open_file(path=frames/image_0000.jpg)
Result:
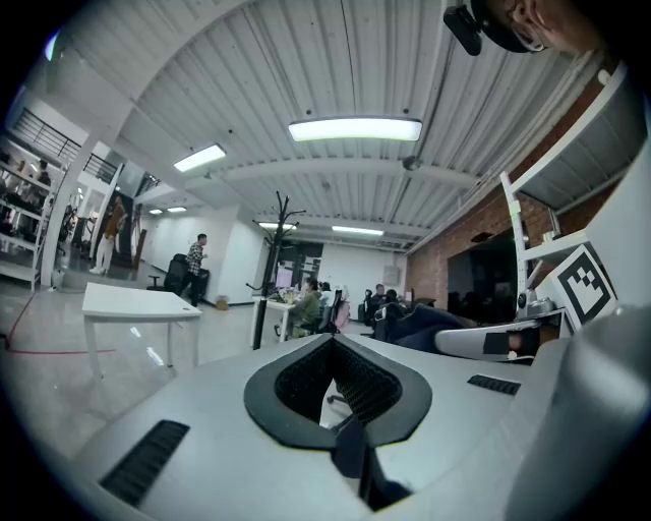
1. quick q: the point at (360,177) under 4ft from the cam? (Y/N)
N
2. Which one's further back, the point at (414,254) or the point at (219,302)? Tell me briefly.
The point at (414,254), it's more distant.
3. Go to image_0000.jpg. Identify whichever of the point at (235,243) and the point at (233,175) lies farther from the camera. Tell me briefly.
Farther: the point at (235,243)
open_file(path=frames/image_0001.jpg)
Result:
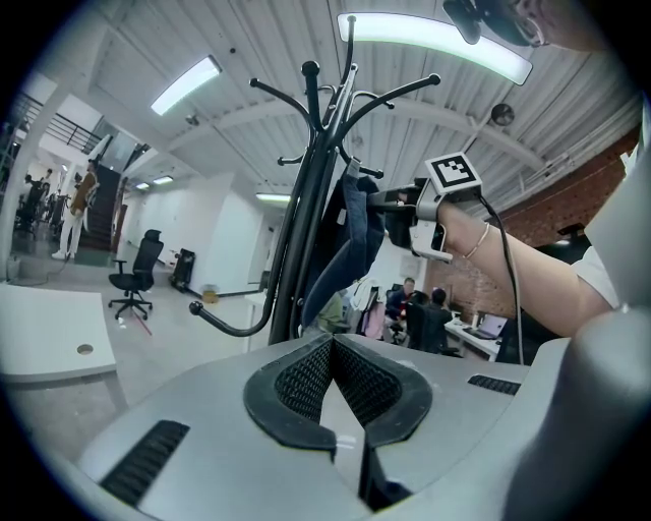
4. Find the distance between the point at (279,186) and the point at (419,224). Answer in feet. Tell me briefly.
12.8ft or so.
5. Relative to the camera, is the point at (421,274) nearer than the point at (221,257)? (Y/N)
N
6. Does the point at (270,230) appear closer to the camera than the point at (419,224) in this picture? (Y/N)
N
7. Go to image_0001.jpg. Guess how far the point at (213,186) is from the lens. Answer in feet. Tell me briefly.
Depth: 9.5ft.
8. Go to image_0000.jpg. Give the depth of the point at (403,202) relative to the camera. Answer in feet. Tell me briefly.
It's about 9.2ft away.
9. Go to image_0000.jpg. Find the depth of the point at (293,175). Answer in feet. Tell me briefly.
Around 8.3ft.
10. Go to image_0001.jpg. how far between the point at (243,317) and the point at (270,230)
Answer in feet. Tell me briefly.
Looks like 9.2ft.
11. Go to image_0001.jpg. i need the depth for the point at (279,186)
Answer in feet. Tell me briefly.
11.2ft or so.
